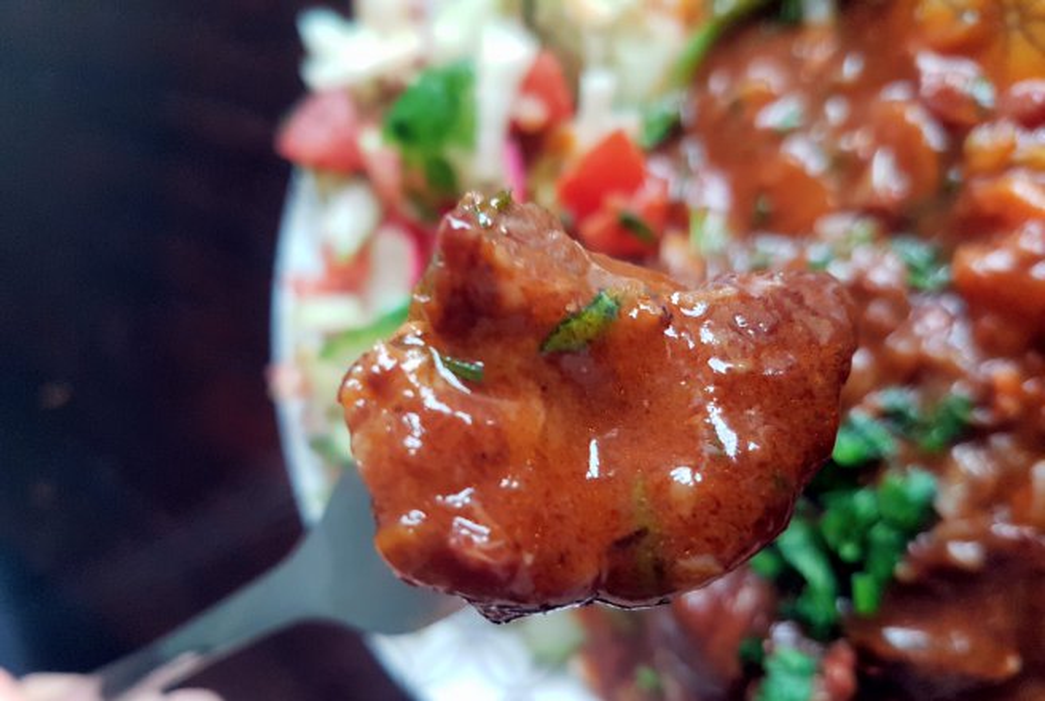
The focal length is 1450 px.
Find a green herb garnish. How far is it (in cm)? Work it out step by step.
Position in the image: (434, 121)
Opposite edges: (429, 184), (445, 66)
Span in pixels = √((445 − 429)² + (184 − 66)²) = 119 px
Actual span ≈ 1.6 cm
Distance from the camera = focal length × actual span ÷ span in pixels = 1450 × 1.6 ÷ 119 = 19.5 cm
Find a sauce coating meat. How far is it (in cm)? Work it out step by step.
Position in the image: (588, 419)
Opposite edges: (354, 438), (837, 391)
Span in pixels = √((837 − 354)² + (438 − 391)²) = 485 px
Actual span ≈ 4.2 cm
Distance from the camera = focal length × actual span ÷ span in pixels = 1450 × 4.2 ÷ 485 = 12.6 cm
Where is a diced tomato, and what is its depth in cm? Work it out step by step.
Position in the image: (628, 222)
Opposite edges: (587, 246), (666, 199)
Span in pixels = √((666 − 587)² + (246 − 199)²) = 92 px
Actual span ≈ 1.2 cm
Distance from the camera = focal length × actual span ÷ span in pixels = 1450 × 1.2 ÷ 92 = 18.9 cm
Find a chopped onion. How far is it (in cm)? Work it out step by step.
Position in the image: (497, 94)
Opposite edges: (483, 184), (510, 21)
Span in pixels = √((510 − 483)² + (184 − 21)²) = 165 px
Actual span ≈ 2.2 cm
Distance from the camera = focal length × actual span ÷ span in pixels = 1450 × 2.2 ÷ 165 = 19.3 cm
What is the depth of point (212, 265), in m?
0.214
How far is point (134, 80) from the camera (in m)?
0.214
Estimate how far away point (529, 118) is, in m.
0.196
